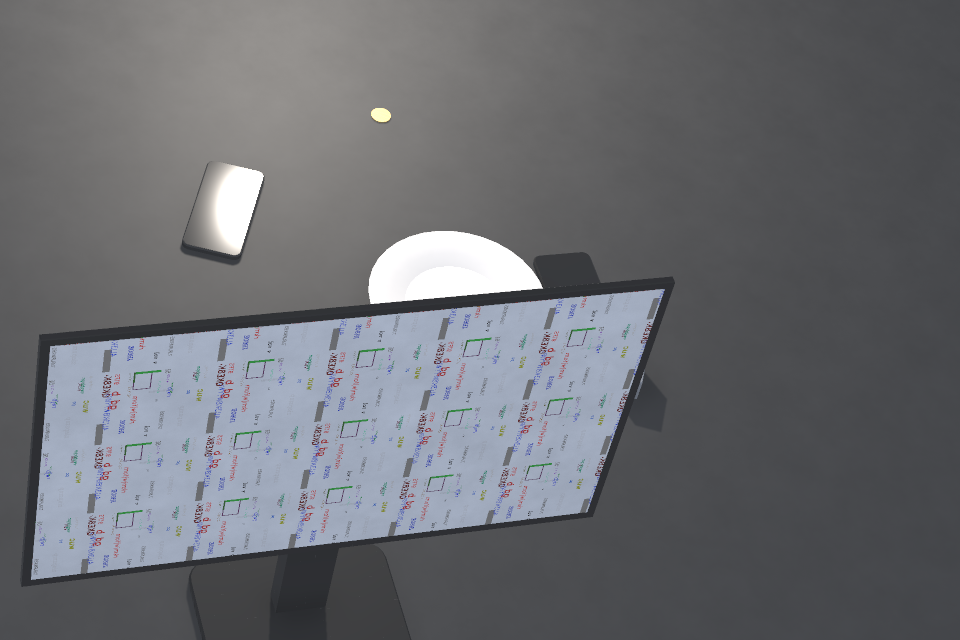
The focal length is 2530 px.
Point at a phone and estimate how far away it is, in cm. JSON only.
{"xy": [223, 210], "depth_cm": 307.9}
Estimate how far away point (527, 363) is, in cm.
246.7
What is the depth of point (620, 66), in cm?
339.7
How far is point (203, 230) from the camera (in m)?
3.05
